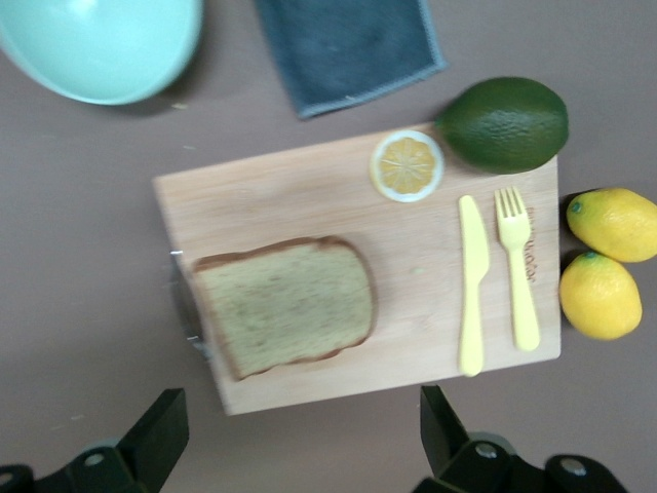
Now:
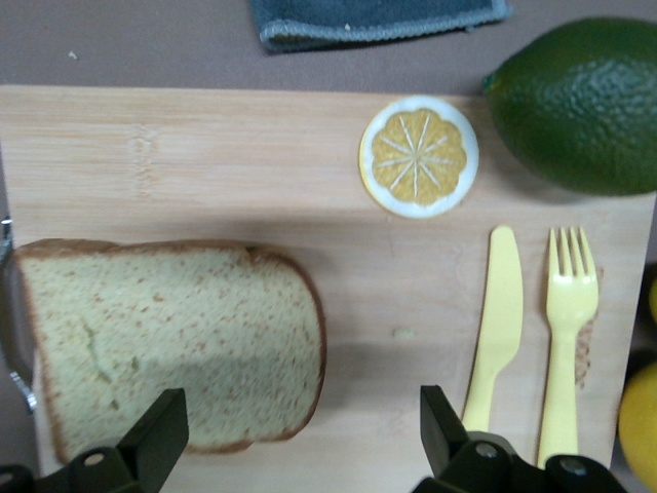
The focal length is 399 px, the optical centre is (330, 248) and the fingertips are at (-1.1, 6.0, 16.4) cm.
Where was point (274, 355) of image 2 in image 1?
[345, 297]
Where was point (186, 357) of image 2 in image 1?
[296, 308]
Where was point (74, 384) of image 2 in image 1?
[235, 336]
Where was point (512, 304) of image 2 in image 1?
[480, 240]
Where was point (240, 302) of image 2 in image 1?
[319, 271]
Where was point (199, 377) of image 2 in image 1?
[305, 318]
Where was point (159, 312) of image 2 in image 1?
[275, 286]
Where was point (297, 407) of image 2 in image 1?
[362, 324]
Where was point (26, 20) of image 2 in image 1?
[161, 134]
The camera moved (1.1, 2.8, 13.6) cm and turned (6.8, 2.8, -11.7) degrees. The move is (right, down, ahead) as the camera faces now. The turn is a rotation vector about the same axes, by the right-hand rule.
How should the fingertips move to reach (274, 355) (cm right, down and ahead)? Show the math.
Same point in image 1: (345, 297)
Lens distortion: small
Without the rotation = (345, 297) rotated by (-6.8, -2.8, 11.7) degrees = (310, 346)
Disparity in x = 310 − 274 = 36 px
Pixels from centre = 310 − 330 = -20 px
Depth = (focal length × move right − pixels from centre × move ahead) / disparity = (399 × 1.1 − (-20) × 13.6) / 36 = (438.9 − (-272)) / 36 = 710.9 / 36 = 19.7 cm
Right of the camera = (x − centre x) × depth / focal length = (274 − 330) × 19.7 / 399 = -2.8 cm
Down from the camera = (y − centre y) × depth / focal length = (355 − 248) × 19.7 / 399 = 5.3 cm
Offset = (right, down, depth) − fingertips = (-2.8, 5.3, 19.7) − (-1.1, 6.0, 16.4) = (-1.7, -0.7, 3.3) cm
Would closing now pinch that exact spot? no
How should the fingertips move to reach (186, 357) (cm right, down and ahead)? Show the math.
Same point in image 1: (296, 308)
Lens distortion: small
Without the rotation = (296, 308) rotated by (-6.8, -2.8, 11.7) degrees = (259, 347)
Disparity in x = 259 − 186 = 73 px
Pixels from centre = 259 − 330 = -71 px
Depth = (focal length × move right − pixels from centre × move ahead) / disparity = (399 × 1.1 − (-71) × 13.6) / 73 = (438.9 − (-965.6)) / 73 = 1404.5 / 73 = 19.2 cm
Right of the camera = (x − centre x) × depth / focal length = (186 − 330) × 19.2 / 399 = -6.9 cm
Down from the camera = (y − centre y) × depth / focal length = (357 − 248) × 19.2 / 399 = 5.2 cm
Offset = (right, down, depth) − fingertips = (-6.9, 5.2, 19.2) − (-1.1, 6.0, 16.4) = (-5.8, -0.8, 2.8) cm
Would closing now pinch that exact spot? no
